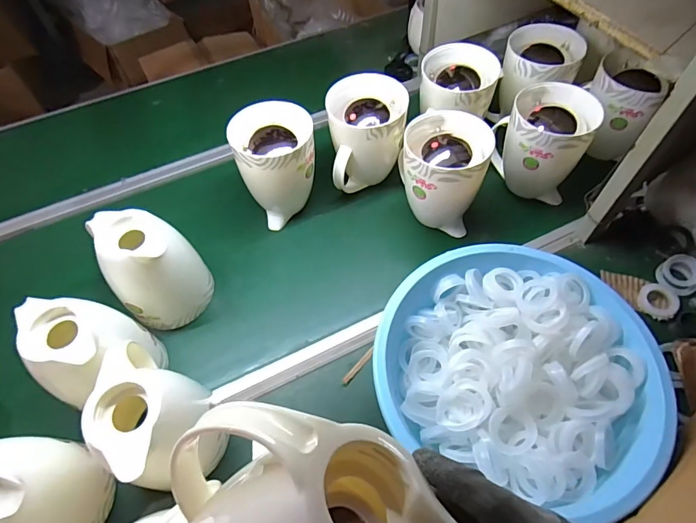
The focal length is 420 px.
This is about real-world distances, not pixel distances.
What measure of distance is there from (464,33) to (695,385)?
87.4 cm

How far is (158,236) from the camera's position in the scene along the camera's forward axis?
64.7 centimetres

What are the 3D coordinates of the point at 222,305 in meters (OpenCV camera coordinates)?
(-0.235, 0.082, 0.792)

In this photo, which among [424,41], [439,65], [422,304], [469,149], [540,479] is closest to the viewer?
[540,479]

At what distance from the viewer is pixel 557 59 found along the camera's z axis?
0.892m

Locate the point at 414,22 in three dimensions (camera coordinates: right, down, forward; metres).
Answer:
(0.173, -0.618, 1.093)

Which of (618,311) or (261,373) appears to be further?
(261,373)

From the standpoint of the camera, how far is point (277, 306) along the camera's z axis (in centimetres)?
79.5

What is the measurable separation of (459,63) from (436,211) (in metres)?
0.324

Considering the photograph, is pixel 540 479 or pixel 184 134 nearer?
pixel 540 479

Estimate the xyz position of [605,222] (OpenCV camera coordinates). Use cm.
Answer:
(46.8, -7.0, 76.7)

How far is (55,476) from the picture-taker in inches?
20.45

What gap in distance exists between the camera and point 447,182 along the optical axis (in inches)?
27.71

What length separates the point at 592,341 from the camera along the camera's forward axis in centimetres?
58.4

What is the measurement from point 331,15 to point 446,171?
130.7 cm

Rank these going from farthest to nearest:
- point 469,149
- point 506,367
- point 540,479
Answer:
point 469,149
point 506,367
point 540,479

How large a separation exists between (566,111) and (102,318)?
2.789 feet

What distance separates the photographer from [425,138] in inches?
31.07

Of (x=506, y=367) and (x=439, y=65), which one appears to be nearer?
(x=506, y=367)

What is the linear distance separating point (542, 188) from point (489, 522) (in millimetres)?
751

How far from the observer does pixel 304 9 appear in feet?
5.863

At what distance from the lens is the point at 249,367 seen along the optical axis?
0.726 meters

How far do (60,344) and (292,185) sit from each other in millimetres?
437
